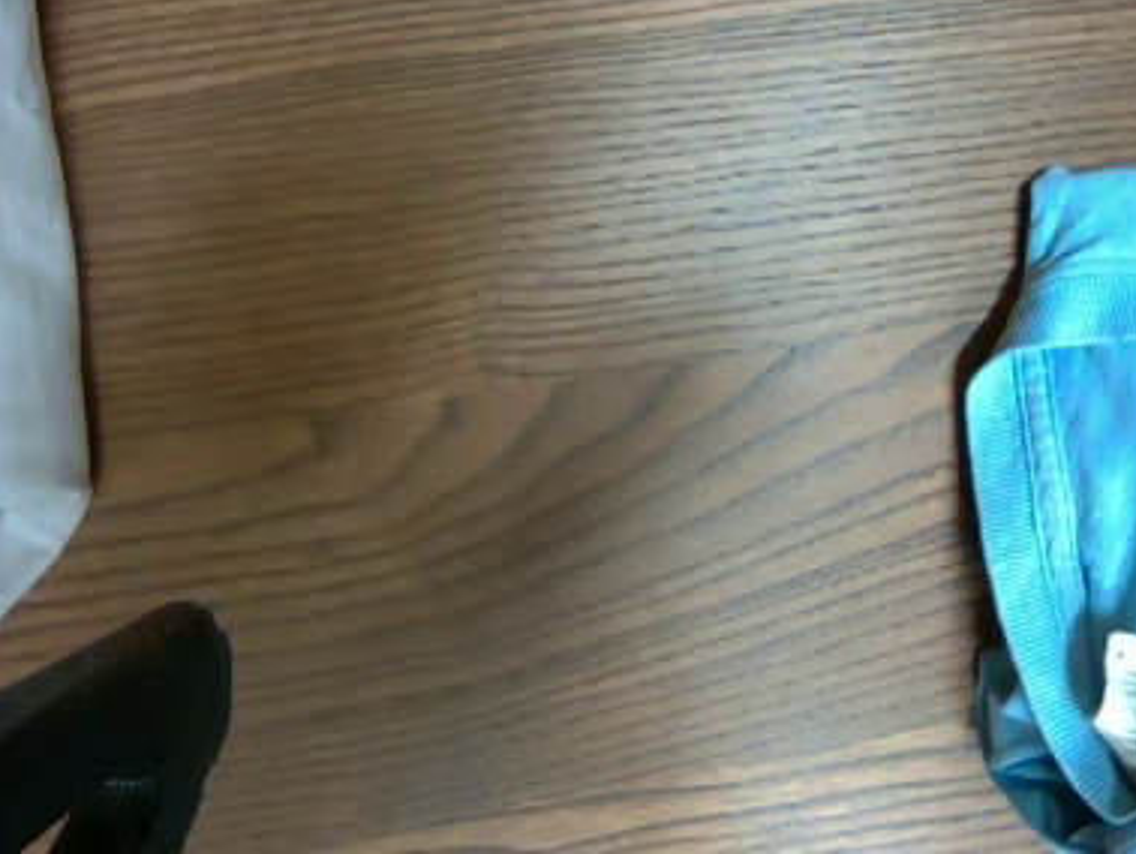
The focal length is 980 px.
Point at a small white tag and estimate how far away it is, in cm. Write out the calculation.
Pixel: (1131, 663)
Edge pixels: (1128, 770), (1131, 635)
Span in pixels = √((1131 − 1128)² + (770 − 635)²) = 135 px
Physical span ≈ 3.6 cm
Distance from the camera = focal length × physical span / span in pixels = 980 × 3.6 / 135 = 26.1 cm
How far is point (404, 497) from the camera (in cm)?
26.6
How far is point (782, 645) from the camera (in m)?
0.281
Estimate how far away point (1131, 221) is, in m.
0.261
